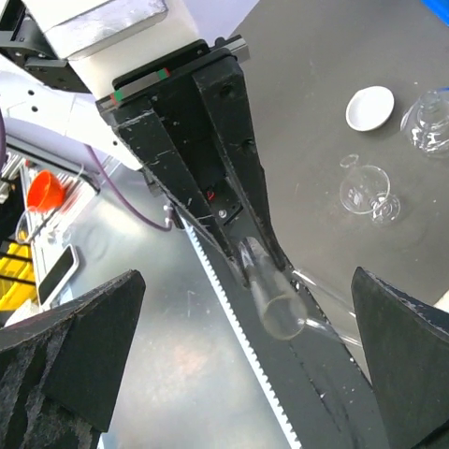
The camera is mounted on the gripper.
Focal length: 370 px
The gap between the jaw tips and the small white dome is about 16.6 inches.
